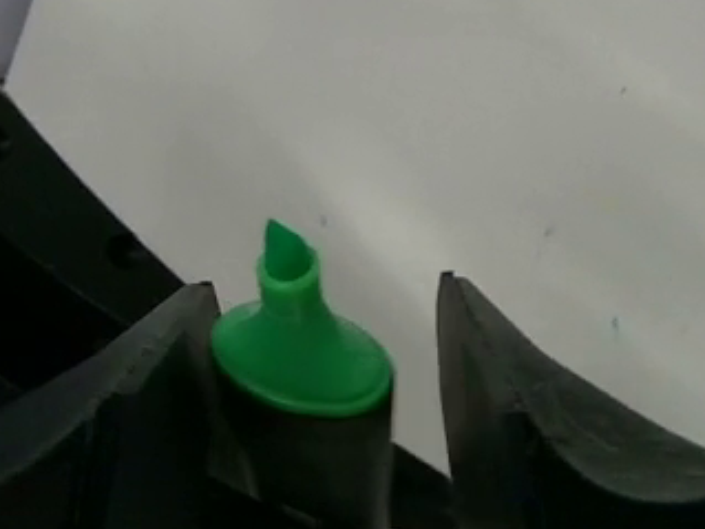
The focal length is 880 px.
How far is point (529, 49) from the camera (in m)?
0.28
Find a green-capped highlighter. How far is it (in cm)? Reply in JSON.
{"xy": [306, 377], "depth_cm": 12.6}
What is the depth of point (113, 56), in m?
0.49
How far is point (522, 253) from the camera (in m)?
0.28
